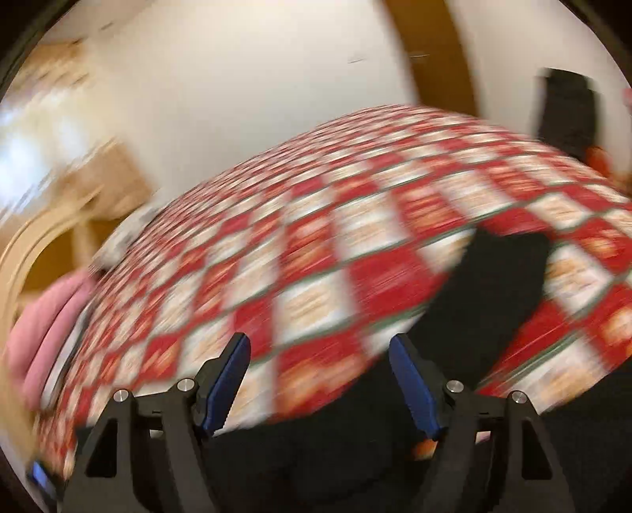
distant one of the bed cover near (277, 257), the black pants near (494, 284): the bed cover
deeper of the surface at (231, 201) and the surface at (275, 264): the surface at (231, 201)
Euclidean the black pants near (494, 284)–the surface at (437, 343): 9 centimeters
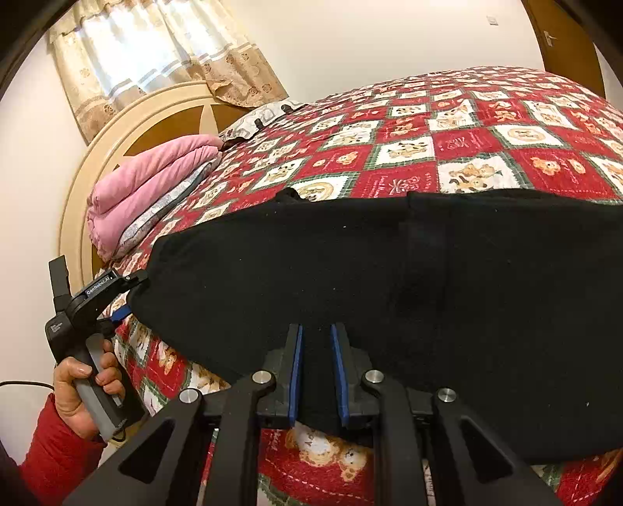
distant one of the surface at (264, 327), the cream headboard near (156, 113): the cream headboard near (156, 113)
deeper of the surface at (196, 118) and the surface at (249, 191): the surface at (196, 118)
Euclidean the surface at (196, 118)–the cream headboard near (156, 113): 26 centimeters
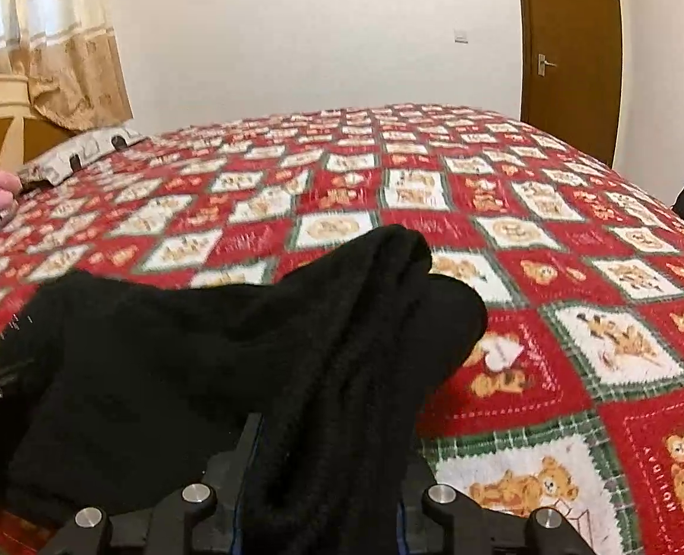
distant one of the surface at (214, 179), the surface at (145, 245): the surface at (214, 179)
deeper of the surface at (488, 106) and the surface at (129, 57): the surface at (488, 106)
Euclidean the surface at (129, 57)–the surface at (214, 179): 184 centimeters
